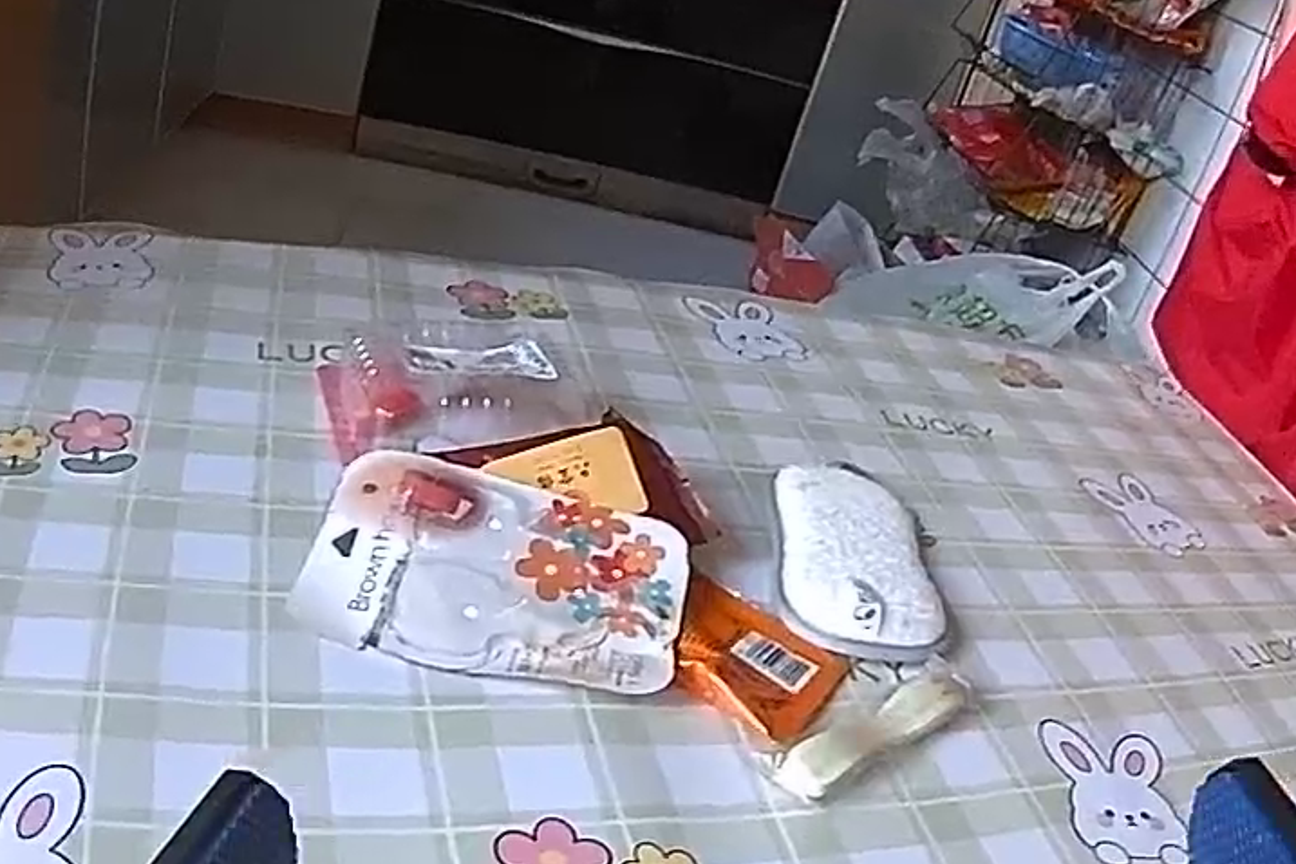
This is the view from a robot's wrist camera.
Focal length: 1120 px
If the floral blister pack seen at x=503, y=588 were turned to face the white sponge seen at x=855, y=555, would it be facing to the left or right in the photo? -> right
Left or right: which direction should I push the white sponge seen at x=855, y=555 to close its gap with the photo's centre line? -> left
Quick one: tapping the cream strip seen at x=873, y=731 to move it nearer the floral blister pack seen at x=503, y=588. right or left side, as seen in the image? -> right
Which would survive longer if the image were gradually cropped from the left: the red-brown packet seen at x=584, y=461 or the cream strip seen at x=873, y=731? -> the cream strip
